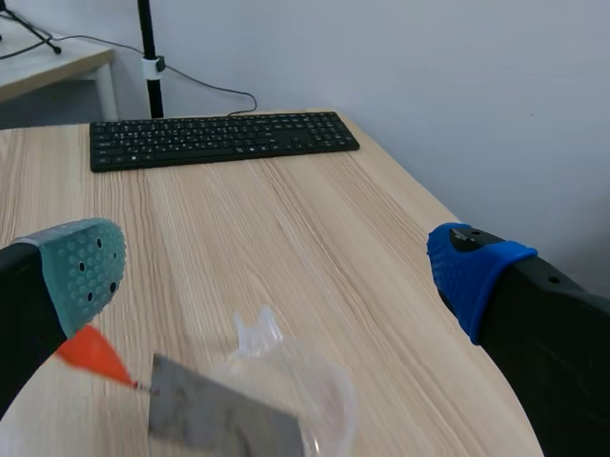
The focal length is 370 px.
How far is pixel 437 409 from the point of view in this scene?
319 mm

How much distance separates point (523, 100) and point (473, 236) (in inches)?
26.51

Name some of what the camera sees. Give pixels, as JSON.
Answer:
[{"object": "grey metal strip", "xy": [220, 419]}]

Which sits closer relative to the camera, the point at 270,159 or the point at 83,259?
the point at 83,259

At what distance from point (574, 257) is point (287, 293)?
709 mm

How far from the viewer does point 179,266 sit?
0.396 m

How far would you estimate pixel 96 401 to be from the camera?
285 millimetres

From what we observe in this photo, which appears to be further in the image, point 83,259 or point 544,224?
point 544,224

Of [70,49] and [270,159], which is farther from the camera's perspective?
[70,49]

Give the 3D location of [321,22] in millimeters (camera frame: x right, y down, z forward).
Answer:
(19, -366, 664)

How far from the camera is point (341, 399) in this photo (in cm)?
31.4

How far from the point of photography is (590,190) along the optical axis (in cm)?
69.7

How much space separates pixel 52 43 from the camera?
77.8cm

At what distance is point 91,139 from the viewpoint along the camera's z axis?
0.522 meters

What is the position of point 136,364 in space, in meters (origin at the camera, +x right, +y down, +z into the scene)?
(-0.147, 0.116, 0.311)

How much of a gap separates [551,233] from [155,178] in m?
0.765

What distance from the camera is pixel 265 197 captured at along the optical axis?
506 millimetres

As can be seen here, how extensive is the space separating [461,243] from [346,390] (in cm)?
26.2
